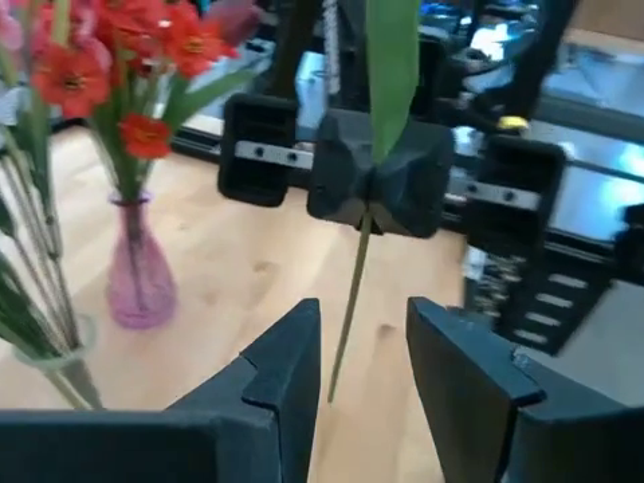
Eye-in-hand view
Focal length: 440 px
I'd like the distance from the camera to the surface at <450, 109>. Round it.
Estimated at 10 inches.
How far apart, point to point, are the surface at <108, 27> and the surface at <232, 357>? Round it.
Somewhere around 13 inches.
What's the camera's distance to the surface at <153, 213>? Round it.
25 inches or so.
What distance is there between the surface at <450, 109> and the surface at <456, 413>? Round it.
Straight line: 9 inches.
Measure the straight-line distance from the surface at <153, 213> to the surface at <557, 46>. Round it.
23 inches
